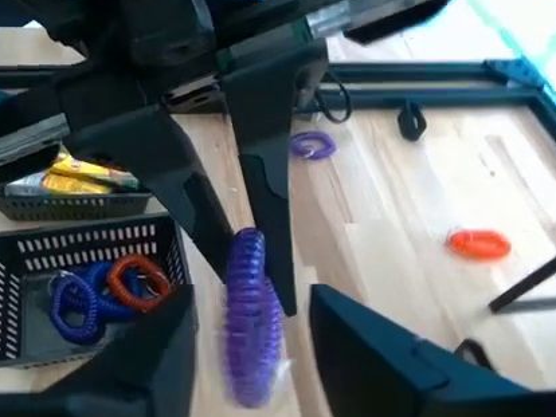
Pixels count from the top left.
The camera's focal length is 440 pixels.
For a loop over y counting up from 0 in top-left-origin pixel coordinates, which is reached first, the orange coil at <137, 260> or the yellow packet at <57, 184>?
The yellow packet.
In a 180-degree rotated copy of this photo, is the gripper to the left of the yellow packet at <57, 184>?
Yes.
